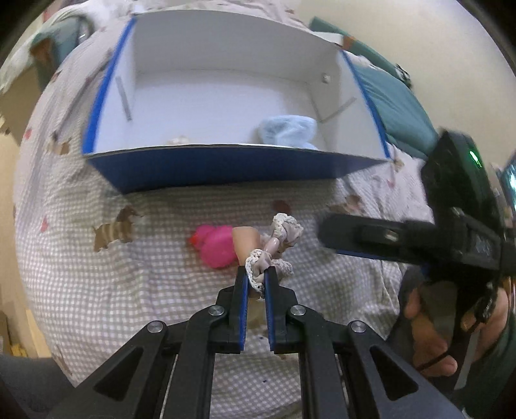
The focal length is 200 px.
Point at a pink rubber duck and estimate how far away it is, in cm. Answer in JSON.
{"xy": [213, 242], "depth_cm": 18.8}
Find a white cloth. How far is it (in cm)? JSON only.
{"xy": [117, 303], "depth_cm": 14.3}
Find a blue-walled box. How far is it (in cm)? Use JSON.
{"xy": [190, 85], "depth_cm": 26.3}
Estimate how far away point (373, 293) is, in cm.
23.9
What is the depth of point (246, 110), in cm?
29.3
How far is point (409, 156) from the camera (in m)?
0.484
